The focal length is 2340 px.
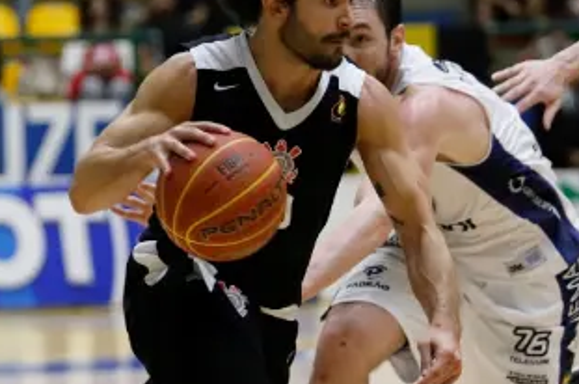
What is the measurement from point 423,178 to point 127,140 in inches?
33.7

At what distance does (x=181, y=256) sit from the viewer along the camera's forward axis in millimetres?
5475

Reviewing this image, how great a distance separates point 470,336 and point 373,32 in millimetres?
1032

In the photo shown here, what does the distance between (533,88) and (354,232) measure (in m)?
0.70

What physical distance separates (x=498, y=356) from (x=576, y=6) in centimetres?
1536

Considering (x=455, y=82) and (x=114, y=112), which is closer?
(x=455, y=82)

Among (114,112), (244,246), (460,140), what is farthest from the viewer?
(114,112)

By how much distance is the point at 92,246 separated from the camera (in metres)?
18.4

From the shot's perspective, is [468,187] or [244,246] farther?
[468,187]

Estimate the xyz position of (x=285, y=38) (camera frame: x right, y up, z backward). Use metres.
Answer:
(-0.01, 0.36, -5.45)

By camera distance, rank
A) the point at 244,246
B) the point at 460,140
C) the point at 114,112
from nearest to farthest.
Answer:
the point at 244,246, the point at 460,140, the point at 114,112

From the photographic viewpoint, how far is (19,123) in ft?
61.4

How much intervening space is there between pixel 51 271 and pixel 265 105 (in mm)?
12949

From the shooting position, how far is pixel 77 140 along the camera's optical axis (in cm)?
1881

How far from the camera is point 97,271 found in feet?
60.4

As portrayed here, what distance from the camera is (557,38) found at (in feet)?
67.4

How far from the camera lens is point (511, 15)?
21.7 m

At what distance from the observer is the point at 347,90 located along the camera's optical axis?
560 centimetres

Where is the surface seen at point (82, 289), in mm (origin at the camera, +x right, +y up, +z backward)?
(-1609, -763, -18344)

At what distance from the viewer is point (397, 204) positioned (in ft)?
18.5

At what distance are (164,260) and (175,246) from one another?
0.16 ft

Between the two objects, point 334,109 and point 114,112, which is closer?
point 334,109

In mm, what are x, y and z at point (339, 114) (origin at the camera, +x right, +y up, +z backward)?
(119, 183, -5568)
